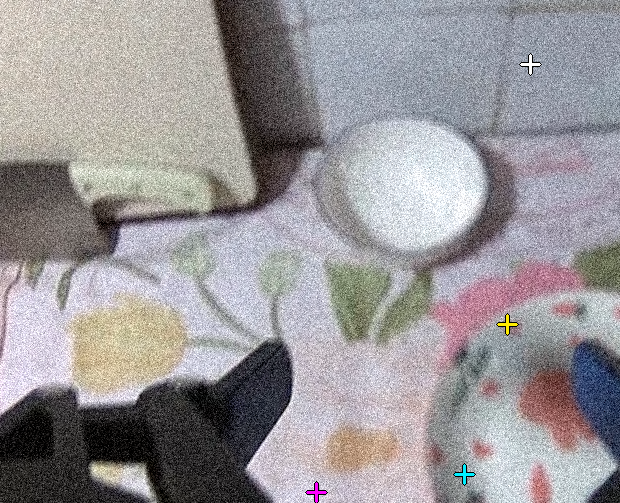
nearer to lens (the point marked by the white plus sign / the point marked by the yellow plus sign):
The point marked by the yellow plus sign.
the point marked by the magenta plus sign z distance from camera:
359 mm.
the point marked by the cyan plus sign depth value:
321 mm.
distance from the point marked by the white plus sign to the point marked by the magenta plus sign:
348 mm.
